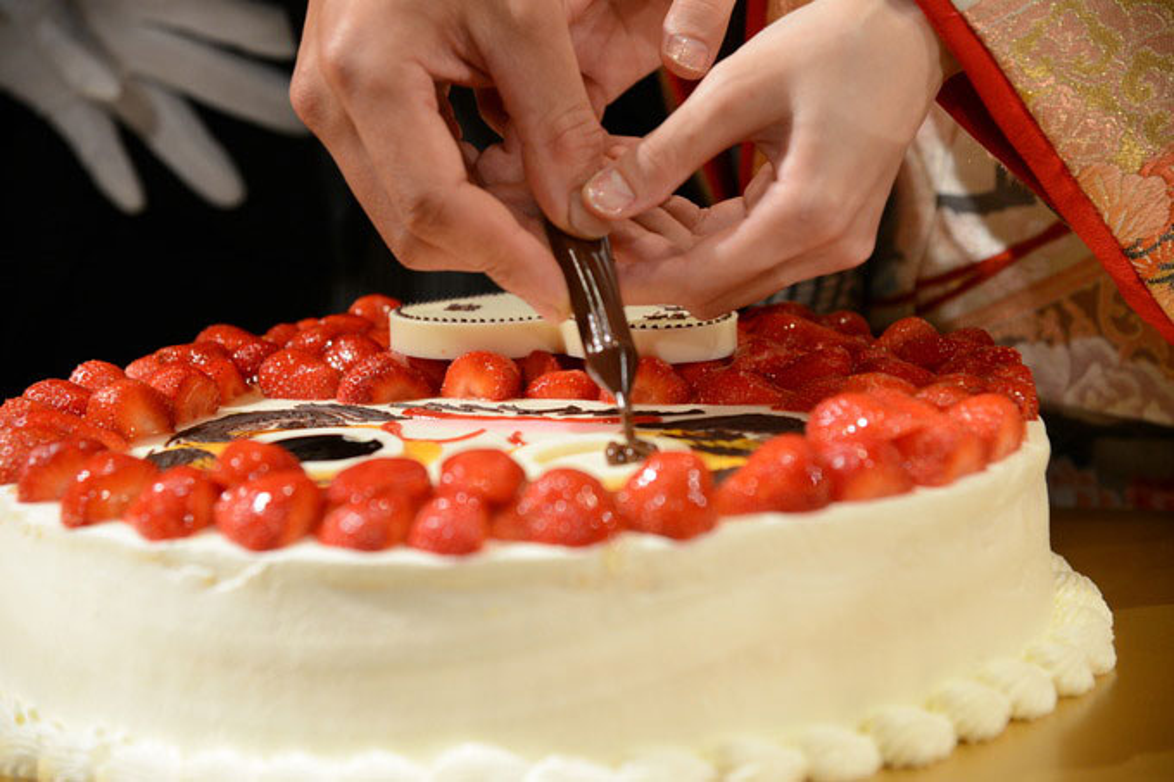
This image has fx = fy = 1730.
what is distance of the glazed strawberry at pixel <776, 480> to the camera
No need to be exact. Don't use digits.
fifty-one centimetres
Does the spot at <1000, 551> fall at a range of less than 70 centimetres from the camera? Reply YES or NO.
YES
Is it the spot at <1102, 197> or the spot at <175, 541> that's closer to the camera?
the spot at <175, 541>
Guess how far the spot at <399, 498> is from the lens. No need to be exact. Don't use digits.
fifty centimetres
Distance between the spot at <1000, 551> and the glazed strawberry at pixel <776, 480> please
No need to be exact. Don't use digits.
nine centimetres
